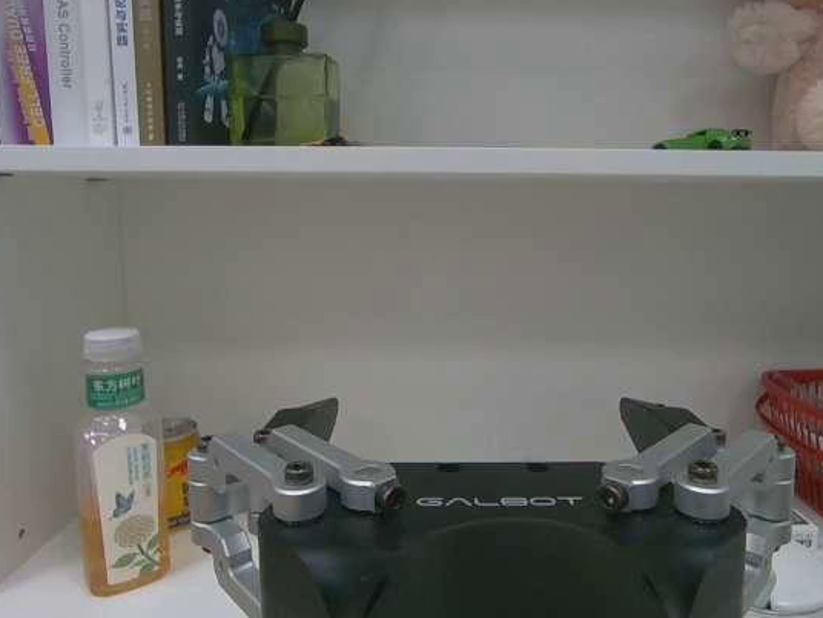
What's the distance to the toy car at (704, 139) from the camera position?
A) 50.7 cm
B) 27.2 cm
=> A) 50.7 cm
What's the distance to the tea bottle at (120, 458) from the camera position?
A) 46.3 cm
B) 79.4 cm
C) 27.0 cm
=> A) 46.3 cm
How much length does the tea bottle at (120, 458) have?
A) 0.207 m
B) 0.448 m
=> A) 0.207 m
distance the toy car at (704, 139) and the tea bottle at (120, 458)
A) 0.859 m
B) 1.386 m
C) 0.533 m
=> C) 0.533 m
